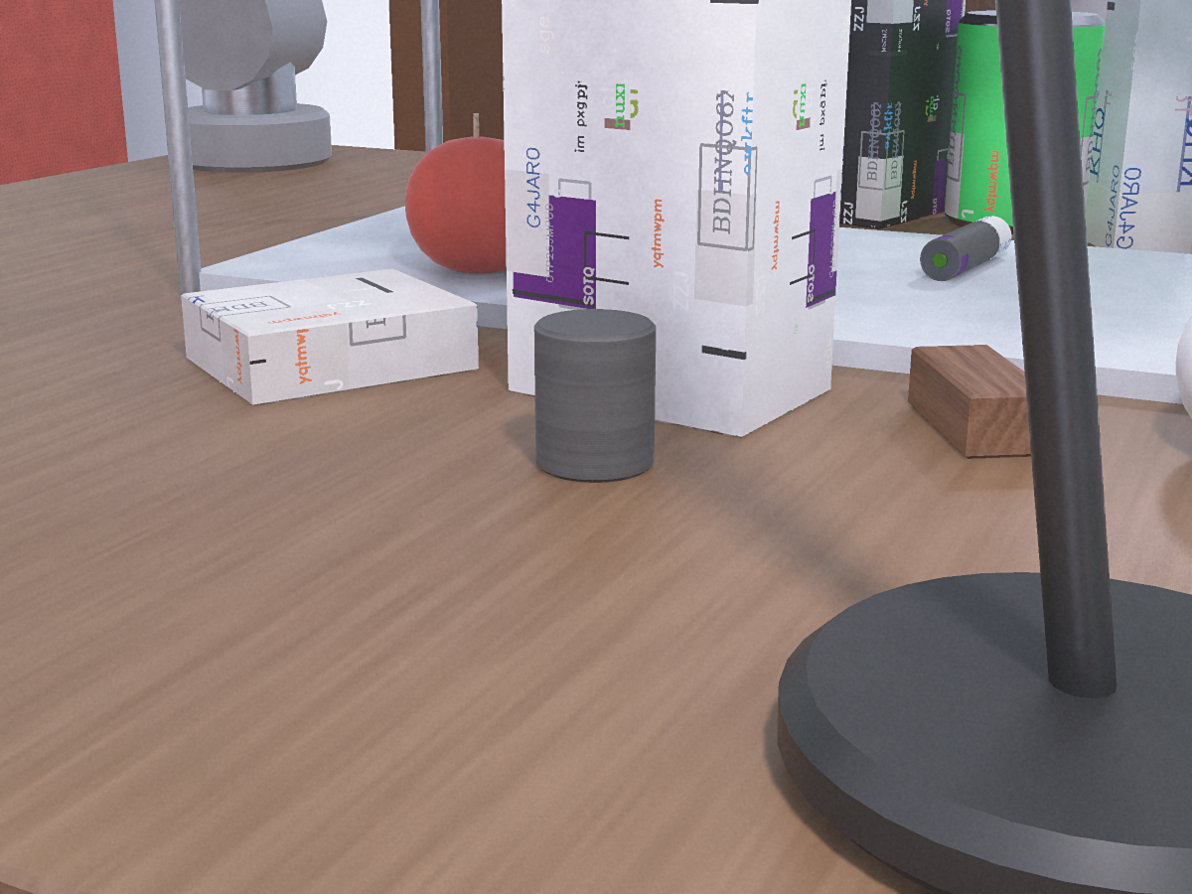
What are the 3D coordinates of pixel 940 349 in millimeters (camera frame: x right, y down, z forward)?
(113, -32, 500)

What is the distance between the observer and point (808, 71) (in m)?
0.468

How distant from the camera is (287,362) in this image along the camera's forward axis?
20.04 inches

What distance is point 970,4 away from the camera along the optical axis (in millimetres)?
3762

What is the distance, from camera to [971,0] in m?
3.759

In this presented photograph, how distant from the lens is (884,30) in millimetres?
783

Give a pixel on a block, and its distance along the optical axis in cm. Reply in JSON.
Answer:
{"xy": [971, 398], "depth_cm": 45.1}

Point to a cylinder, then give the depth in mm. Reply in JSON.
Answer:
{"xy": [595, 394], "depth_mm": 428}

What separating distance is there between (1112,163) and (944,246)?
156 mm

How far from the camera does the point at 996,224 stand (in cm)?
68.1

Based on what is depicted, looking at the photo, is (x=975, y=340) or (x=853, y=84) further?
(x=853, y=84)

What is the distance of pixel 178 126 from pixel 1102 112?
0.442 m

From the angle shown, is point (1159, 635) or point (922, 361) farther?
point (922, 361)

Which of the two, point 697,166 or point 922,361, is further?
point 922,361

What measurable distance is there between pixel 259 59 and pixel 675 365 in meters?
0.594

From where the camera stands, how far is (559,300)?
19.72 inches

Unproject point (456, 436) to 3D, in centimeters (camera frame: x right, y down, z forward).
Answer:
(-4.4, -0.3, 47.8)

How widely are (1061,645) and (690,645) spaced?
0.291 ft

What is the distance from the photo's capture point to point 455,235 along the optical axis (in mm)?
630
